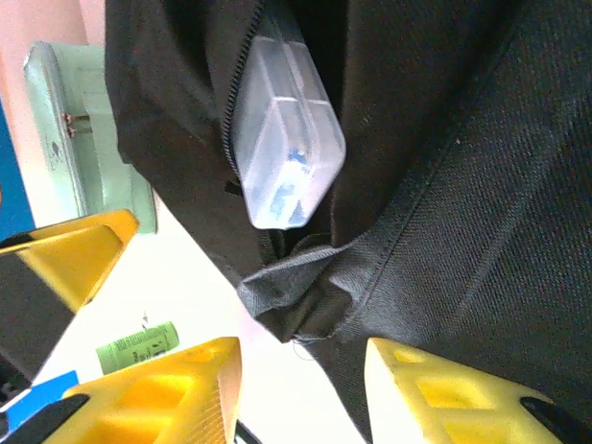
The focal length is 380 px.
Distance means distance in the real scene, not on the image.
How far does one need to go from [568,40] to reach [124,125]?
0.726 feet

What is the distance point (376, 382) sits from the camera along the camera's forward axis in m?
0.08

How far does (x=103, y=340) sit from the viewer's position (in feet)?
2.25

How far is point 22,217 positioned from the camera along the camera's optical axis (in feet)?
1.92

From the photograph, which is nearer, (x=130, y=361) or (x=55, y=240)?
(x=55, y=240)

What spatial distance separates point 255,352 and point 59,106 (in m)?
0.34

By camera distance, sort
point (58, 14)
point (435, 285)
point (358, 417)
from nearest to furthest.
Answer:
point (435, 285), point (358, 417), point (58, 14)

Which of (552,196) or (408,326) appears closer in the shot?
(552,196)

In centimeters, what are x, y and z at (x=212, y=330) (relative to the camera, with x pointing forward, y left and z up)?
(44.2, 9.8, -12.7)

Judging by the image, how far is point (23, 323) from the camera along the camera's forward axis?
15.8cm

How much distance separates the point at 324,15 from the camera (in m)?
0.13

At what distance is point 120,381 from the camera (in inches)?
2.72

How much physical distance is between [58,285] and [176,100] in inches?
3.96

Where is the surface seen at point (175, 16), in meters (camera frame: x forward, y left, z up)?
(0.155, 0.050, 0.085)

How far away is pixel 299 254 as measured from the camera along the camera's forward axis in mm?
148

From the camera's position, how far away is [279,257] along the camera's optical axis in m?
0.17

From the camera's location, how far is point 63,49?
41.9 cm

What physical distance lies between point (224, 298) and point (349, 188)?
0.30m

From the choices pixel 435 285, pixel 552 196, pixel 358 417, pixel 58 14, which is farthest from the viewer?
pixel 58 14

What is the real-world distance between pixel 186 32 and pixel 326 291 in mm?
134

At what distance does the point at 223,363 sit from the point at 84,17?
2.183ft

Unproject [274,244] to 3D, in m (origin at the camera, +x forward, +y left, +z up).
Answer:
(0.174, 0.010, -0.010)

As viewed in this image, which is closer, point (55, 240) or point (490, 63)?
point (490, 63)
